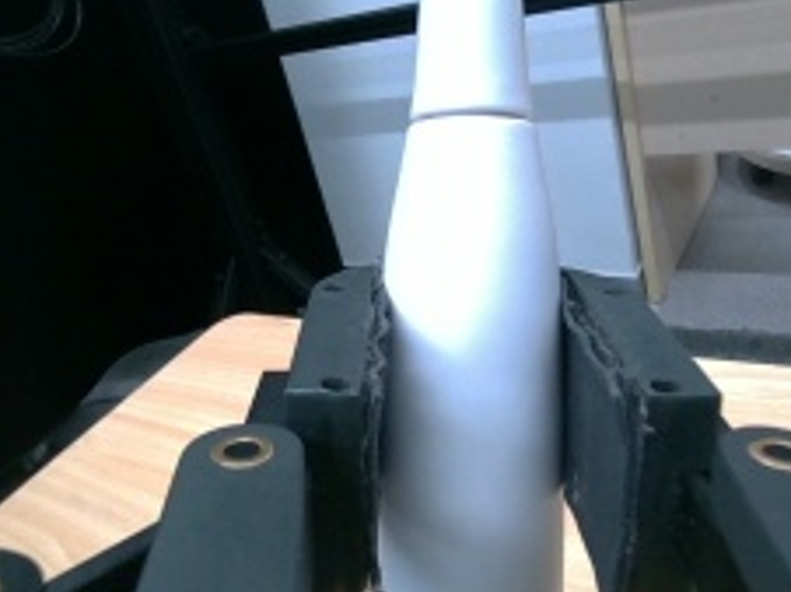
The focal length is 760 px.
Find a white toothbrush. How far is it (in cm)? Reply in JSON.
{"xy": [470, 390], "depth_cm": 9.2}
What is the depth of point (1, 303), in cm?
84.4
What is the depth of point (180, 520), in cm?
6.1
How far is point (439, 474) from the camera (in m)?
0.092
